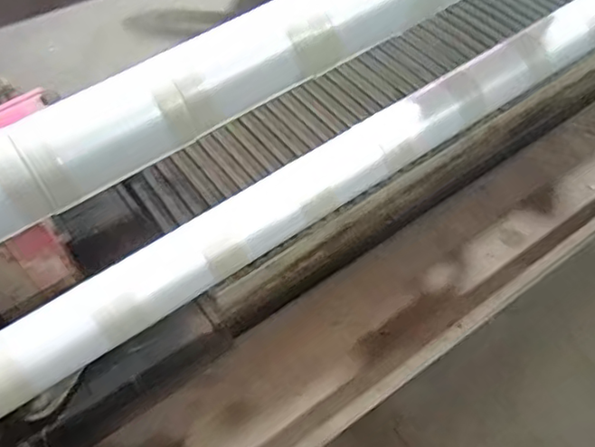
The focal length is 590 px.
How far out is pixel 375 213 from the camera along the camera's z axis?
1.32 meters

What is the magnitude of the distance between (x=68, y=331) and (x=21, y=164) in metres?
0.27

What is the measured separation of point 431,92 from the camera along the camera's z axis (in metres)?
0.90

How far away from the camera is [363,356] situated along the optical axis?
1145 millimetres

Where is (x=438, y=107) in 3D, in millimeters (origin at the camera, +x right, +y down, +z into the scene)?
(213, -176, 905)

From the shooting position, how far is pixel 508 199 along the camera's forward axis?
1.39 meters

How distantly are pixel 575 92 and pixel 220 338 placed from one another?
1152 millimetres

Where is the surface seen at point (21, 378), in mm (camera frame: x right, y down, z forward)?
(-323, 181, 689)

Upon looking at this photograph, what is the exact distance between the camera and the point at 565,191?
4.631ft

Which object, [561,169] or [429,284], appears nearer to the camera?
[429,284]

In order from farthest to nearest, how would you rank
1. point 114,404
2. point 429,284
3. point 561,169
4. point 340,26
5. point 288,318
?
point 561,169 > point 429,284 > point 288,318 > point 114,404 > point 340,26

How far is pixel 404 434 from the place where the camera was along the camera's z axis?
1403mm

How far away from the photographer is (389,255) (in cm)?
129.7

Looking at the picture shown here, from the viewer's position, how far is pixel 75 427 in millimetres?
876

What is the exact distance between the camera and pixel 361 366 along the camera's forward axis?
3.718 feet

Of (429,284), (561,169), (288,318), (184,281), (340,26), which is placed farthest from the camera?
(561,169)

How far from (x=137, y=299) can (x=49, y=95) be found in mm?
634

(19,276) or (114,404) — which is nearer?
(19,276)

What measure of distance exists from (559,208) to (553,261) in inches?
12.68

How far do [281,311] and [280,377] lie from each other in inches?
5.23

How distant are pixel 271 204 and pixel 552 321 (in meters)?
1.04

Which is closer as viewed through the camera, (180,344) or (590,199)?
(180,344)

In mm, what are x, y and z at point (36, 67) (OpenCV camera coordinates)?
(-943, -561, 2120)
